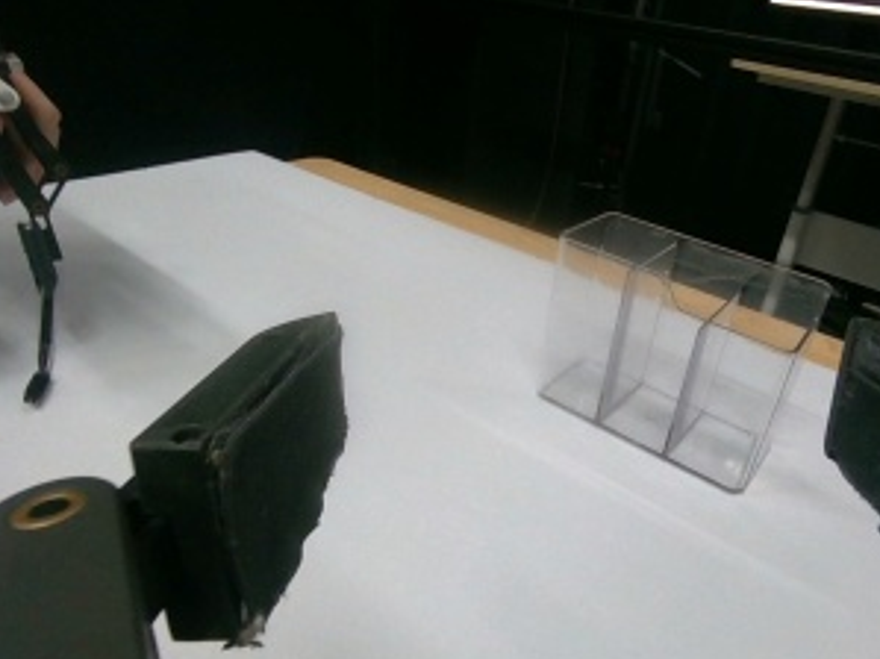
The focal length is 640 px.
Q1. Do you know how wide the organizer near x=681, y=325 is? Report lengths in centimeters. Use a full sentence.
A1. The breadth of the organizer near x=681, y=325 is about 12.8 centimeters.

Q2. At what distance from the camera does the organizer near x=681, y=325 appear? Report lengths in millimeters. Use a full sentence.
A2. The distance from the camera to the organizer near x=681, y=325 is 306 millimeters.

